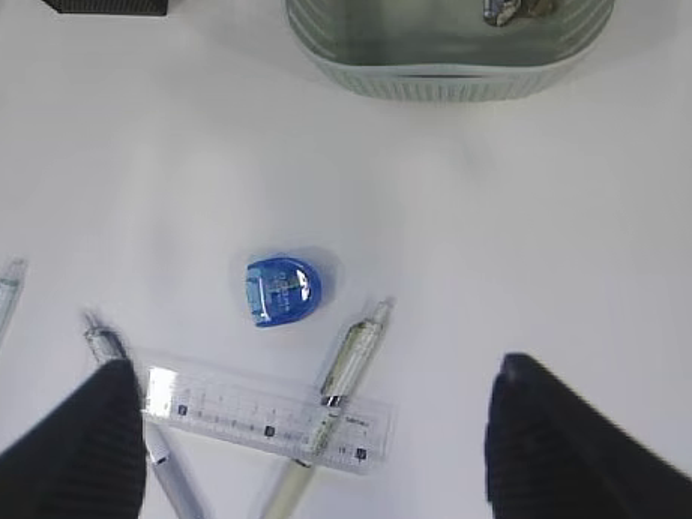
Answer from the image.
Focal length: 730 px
- Between the blue sharpener at (x=282, y=290) and point (x=93, y=428), how far is it?
- 30.3 centimeters
- Point (x=371, y=378) is how far from point (x=520, y=305)?
- 8.9 centimeters
- How much distance separates the camera from point (x=520, y=305)?
- 39.9 centimeters
- Let me know the depth of the blue sharpener at (x=282, y=290).
- 39.9 centimeters
- distance from point (x=213, y=438) to point (x=120, y=192)?
- 15.4 centimeters
- When you look at this photo, can you tell me which of the two, point (x=595, y=105) or point (x=93, y=428), is positioned farther away from the camera that took it?
- point (x=595, y=105)
- depth from camera for point (x=371, y=378)
- 40.7 centimeters
- How much distance separates the camera from point (x=185, y=273)?
- 42.5 centimeters
